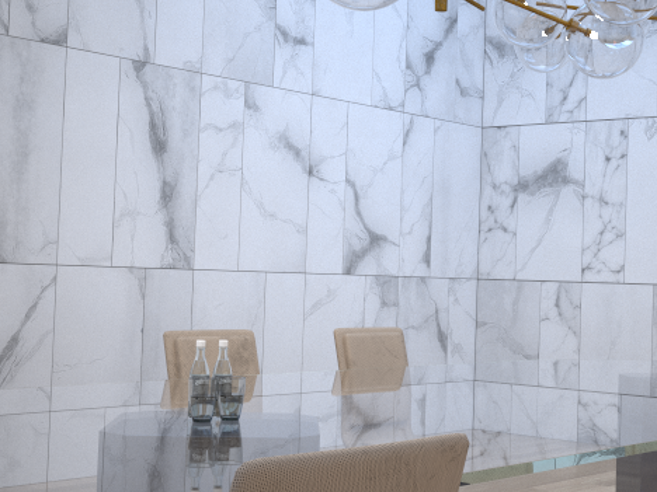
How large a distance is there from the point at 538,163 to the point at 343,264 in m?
1.92

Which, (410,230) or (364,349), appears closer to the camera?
(364,349)

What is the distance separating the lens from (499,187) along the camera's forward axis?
10.0m

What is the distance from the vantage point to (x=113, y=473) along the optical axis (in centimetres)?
251

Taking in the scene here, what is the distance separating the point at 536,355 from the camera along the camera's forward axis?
9.72 m

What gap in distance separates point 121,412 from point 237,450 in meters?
0.80

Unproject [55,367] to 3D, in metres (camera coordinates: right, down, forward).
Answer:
(-1.54, 0.69, 7.26)

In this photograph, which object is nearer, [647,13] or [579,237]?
[647,13]

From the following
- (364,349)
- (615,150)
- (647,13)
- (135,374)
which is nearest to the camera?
(647,13)

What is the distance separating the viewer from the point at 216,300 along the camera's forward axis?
8125mm

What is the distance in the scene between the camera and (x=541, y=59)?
5470 mm

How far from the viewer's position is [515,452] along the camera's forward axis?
115 inches

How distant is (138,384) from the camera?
14.6ft

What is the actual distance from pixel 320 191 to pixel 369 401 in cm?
485

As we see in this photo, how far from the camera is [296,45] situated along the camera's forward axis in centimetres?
862

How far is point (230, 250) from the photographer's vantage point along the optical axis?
323 inches

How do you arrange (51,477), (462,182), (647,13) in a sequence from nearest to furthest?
(51,477) < (647,13) < (462,182)

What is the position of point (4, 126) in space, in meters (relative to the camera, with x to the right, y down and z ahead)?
(-1.76, -0.66, 7.01)

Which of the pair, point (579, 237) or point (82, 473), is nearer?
point (82, 473)

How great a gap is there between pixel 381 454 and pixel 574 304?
7907 mm

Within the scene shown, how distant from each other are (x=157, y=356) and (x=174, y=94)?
5.34 ft

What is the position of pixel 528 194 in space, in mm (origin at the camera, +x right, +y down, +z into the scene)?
(1596, -415, 9840)

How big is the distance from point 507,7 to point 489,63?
5662 millimetres
